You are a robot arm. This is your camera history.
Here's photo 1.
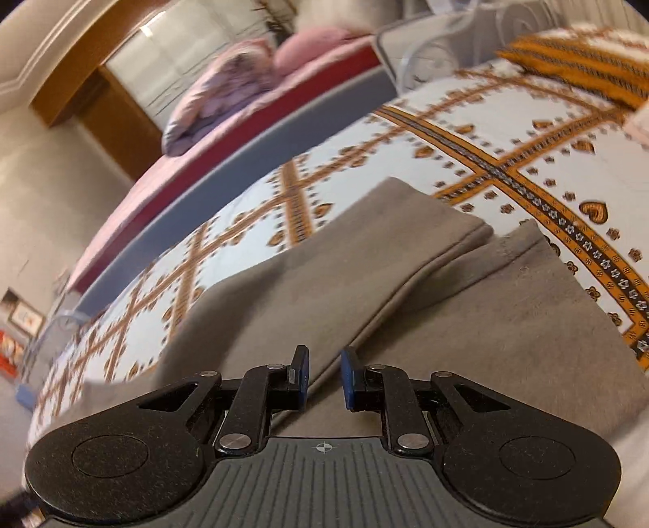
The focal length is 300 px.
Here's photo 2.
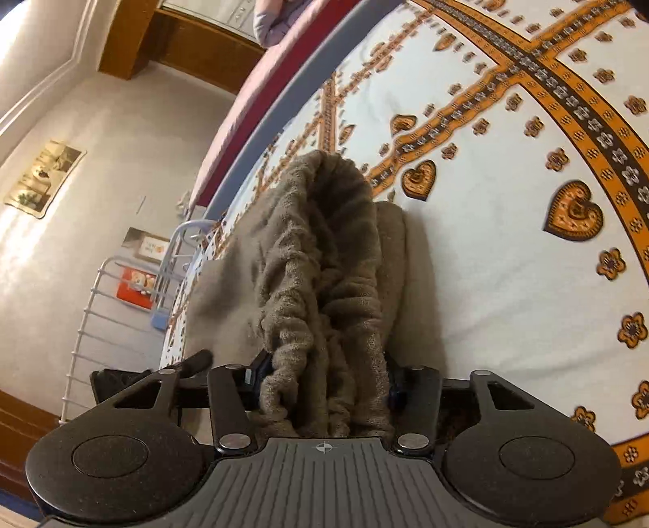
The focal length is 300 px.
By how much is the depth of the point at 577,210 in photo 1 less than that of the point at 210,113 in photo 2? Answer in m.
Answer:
3.361 metres
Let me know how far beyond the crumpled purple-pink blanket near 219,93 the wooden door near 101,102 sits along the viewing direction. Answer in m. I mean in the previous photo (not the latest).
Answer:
About 1.785 metres
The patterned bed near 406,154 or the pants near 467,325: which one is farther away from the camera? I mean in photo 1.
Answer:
The patterned bed
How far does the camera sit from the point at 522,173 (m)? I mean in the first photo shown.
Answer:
About 0.218 metres
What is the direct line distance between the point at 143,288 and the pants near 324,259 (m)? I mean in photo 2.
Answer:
About 2.521 metres
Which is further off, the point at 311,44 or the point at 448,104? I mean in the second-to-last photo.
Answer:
The point at 311,44
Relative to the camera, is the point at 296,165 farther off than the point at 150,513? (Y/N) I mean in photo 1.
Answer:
Y
